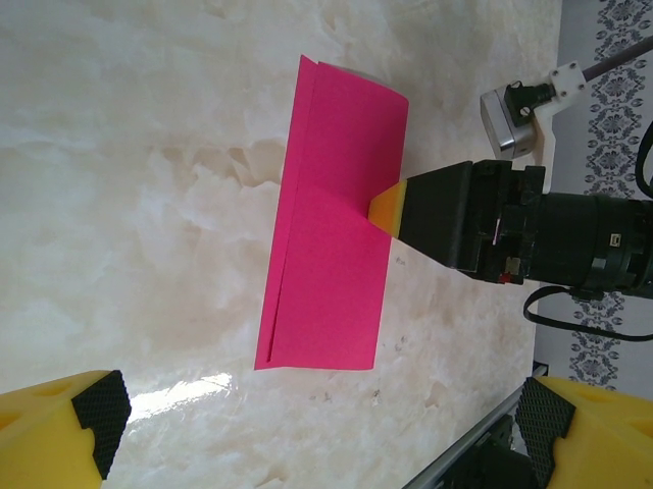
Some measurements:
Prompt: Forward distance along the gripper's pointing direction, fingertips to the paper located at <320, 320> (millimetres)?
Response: 153

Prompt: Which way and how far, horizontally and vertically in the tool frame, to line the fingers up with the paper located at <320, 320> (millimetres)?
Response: left by 1 / down by 91

